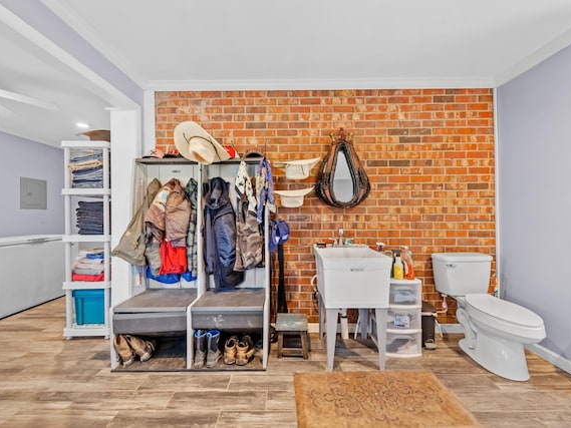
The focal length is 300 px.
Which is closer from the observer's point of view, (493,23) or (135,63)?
(493,23)

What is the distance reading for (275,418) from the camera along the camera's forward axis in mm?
1775

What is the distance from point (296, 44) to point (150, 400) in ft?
8.89

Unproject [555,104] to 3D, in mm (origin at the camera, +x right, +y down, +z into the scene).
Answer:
(2084, -844, 2310)

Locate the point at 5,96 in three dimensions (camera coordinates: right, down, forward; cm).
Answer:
(-231, -97, 250)

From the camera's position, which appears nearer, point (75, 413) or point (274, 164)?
point (75, 413)

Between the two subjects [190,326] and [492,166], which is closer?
[190,326]

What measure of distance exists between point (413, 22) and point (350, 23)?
431 mm

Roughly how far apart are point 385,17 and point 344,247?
1.79m

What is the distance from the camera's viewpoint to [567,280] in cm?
223

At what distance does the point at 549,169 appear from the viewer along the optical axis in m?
2.36

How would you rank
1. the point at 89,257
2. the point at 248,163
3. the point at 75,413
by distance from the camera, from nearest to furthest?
the point at 75,413, the point at 248,163, the point at 89,257

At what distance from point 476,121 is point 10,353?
477 centimetres

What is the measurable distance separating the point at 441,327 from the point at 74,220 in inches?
239

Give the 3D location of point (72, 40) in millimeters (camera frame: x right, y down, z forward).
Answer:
(-1425, -1162, 2021)

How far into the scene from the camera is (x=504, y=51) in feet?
8.01

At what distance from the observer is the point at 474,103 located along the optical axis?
2.93 meters

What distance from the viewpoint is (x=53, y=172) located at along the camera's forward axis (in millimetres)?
4993

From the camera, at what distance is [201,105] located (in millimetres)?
2966

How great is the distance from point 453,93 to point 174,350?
3527 mm

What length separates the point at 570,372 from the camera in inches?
86.3

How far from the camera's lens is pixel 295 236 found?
2.96m

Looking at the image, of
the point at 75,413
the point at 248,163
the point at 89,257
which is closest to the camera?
the point at 75,413
